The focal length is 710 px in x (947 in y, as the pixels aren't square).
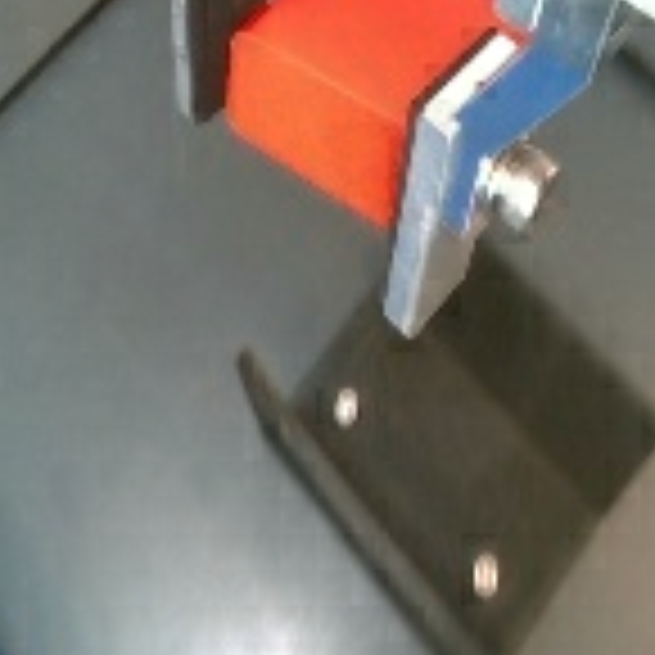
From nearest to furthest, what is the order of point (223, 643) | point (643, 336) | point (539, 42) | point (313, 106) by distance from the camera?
1. point (539, 42)
2. point (313, 106)
3. point (223, 643)
4. point (643, 336)

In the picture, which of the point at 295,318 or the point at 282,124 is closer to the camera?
the point at 282,124

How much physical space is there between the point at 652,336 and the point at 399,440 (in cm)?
11.8

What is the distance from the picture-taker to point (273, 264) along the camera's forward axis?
1.122ft

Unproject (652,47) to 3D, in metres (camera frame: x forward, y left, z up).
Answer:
(0.348, -0.154, 0.100)

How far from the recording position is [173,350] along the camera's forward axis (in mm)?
332

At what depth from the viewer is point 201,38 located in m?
0.15

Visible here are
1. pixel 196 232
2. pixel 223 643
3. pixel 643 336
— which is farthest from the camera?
pixel 196 232

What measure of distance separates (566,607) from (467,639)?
0.264ft

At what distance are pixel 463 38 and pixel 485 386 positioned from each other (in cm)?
16.7

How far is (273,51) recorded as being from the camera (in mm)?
149

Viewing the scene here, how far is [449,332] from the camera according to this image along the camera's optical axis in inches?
12.39

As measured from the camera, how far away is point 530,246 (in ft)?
1.11

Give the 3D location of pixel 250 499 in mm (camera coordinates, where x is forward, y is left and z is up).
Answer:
(310, 34, -57)

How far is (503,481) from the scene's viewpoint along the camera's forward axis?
299 mm

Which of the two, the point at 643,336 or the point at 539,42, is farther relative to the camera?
the point at 643,336

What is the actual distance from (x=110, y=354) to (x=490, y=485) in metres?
0.18

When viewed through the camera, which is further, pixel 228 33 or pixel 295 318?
pixel 295 318

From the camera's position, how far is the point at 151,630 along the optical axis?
29.5cm

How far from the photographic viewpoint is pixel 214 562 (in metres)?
0.30

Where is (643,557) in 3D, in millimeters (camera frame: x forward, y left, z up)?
(295, -126, -69)

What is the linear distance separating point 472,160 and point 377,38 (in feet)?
0.18

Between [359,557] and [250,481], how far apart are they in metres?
0.05
